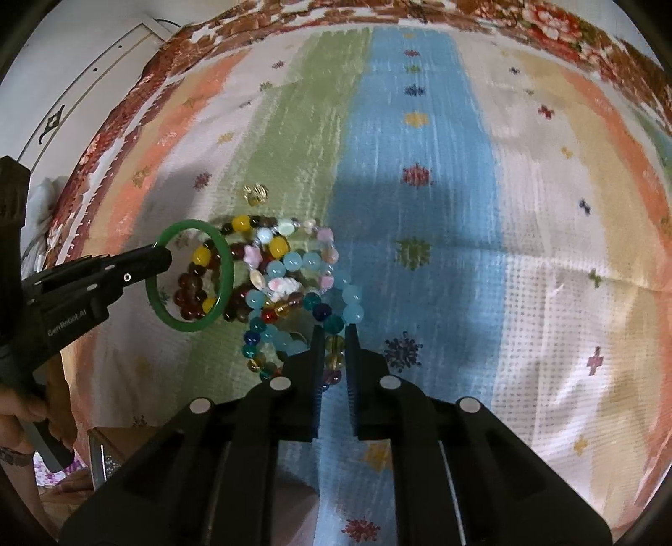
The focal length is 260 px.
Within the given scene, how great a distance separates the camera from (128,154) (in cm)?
30.2

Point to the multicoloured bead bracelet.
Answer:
(269, 315)

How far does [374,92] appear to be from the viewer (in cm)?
20.6

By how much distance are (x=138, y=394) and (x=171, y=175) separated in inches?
8.84

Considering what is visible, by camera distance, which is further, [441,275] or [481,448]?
[441,275]

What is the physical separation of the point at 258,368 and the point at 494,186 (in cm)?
19.4

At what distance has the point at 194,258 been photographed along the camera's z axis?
0.537ft

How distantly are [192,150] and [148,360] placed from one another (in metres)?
0.224

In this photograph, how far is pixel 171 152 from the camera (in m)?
0.249

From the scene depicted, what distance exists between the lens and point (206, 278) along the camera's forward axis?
0.572ft

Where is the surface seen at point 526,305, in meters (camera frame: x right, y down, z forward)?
(0.113, 0.020, 0.122)

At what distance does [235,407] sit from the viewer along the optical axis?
70mm

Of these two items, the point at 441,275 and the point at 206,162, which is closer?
the point at 441,275

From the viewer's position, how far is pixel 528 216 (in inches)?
5.38

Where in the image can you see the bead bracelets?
(290, 277)

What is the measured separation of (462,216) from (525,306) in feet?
0.226

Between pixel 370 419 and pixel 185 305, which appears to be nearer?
pixel 370 419

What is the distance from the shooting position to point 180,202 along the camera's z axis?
0.210 metres

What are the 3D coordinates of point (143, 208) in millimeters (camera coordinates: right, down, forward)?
(-217, -72, 225)
